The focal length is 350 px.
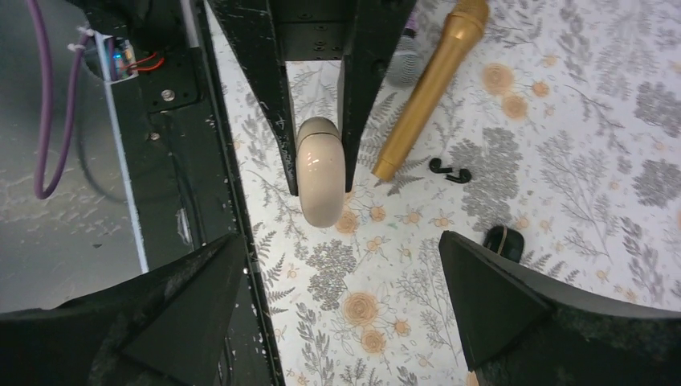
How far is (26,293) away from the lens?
17.00 inches

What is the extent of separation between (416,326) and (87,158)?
0.462 meters

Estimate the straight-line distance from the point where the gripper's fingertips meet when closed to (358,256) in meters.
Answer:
0.278

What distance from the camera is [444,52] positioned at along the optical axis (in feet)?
1.297

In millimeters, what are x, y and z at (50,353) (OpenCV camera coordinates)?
(-45, 24, 53)

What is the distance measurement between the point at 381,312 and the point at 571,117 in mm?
330

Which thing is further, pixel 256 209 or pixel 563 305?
pixel 256 209

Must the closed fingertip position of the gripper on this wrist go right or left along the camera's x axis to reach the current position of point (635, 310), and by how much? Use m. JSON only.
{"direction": "right", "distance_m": 0.058}

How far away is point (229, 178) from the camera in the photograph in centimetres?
43.3

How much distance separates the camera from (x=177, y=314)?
90 millimetres

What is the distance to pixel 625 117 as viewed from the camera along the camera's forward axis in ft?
1.370

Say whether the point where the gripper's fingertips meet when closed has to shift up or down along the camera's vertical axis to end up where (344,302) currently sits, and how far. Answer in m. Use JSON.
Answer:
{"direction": "down", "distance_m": 0.109}

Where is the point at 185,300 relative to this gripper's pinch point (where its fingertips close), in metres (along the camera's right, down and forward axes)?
(-0.043, 0.010, -0.054)

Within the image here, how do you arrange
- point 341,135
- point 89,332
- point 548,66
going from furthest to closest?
point 548,66
point 341,135
point 89,332

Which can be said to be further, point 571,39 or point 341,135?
point 571,39

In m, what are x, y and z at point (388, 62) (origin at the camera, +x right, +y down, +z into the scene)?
(0.019, -0.057, 0.148)

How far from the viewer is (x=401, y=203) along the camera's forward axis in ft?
1.388

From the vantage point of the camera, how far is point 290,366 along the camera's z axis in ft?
1.373

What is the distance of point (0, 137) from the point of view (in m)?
0.444

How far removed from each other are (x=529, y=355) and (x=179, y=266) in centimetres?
9.5

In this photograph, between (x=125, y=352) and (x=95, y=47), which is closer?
(x=125, y=352)

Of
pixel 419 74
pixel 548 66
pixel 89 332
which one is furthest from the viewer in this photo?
pixel 548 66

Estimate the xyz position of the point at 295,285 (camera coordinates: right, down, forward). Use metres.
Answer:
(-0.058, 0.107, 0.423)

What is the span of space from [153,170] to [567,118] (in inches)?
20.25

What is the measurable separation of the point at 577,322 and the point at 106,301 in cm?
9.6

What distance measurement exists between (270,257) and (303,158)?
288 mm

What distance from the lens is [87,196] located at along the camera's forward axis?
43.5 centimetres
